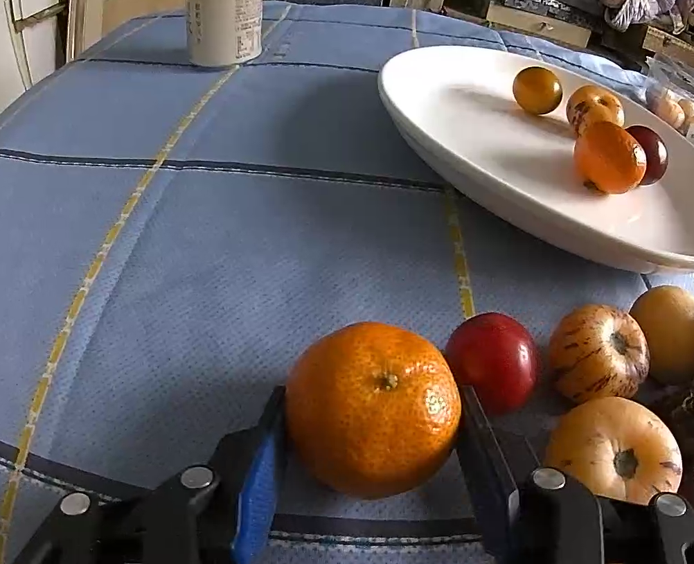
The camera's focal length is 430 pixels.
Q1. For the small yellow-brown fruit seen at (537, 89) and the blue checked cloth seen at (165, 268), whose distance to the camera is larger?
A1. When the small yellow-brown fruit seen at (537, 89) and the blue checked cloth seen at (165, 268) are compared by camera distance, the farther is the small yellow-brown fruit.

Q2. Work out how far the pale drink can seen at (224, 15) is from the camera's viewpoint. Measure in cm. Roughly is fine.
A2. Measured from the camera, the pale drink can seen at (224, 15) is 28 cm away.

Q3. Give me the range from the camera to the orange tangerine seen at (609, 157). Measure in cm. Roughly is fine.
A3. The orange tangerine seen at (609, 157) sits 20 cm from the camera.

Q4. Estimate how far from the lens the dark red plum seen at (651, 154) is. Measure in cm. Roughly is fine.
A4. The z-distance from the camera to the dark red plum seen at (651, 154) is 21 cm.

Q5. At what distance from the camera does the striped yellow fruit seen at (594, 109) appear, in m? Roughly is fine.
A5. Seen from the camera, the striped yellow fruit seen at (594, 109) lies at a depth of 0.25 m.

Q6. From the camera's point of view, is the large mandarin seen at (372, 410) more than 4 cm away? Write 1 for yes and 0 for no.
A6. 1

